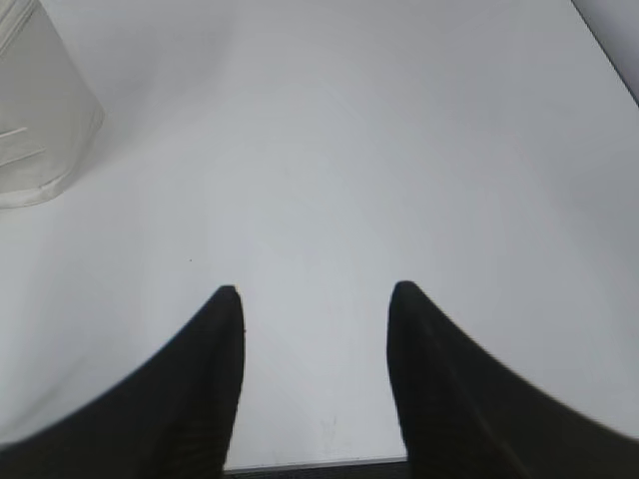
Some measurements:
**Could you check if the point at (192, 388) is closer to the camera than 100 mm? True or false?**
true

**What's the depth of the point at (608, 416) in this frame? In millimeters, please. No need to be exact. Reply in plain English.**
The point at (608, 416) is at a depth of 280 mm.

**camera to the point at (592, 440) distance pls
In millimeters, please. No need to be exact. Reply in plain English.**
Seen from the camera, the point at (592, 440) lies at a depth of 61 mm.

**What depth does the camera see the point at (144, 96) at? In millimeters, please. No need to be exact. Reply in plain English.**
Seen from the camera, the point at (144, 96) lies at a depth of 478 mm.

**Tell me the distance between the camera and the point at (275, 277). In millimeters, please. No need to be exact. Reply in plain English.**
The distance between the camera and the point at (275, 277) comes out to 354 mm.

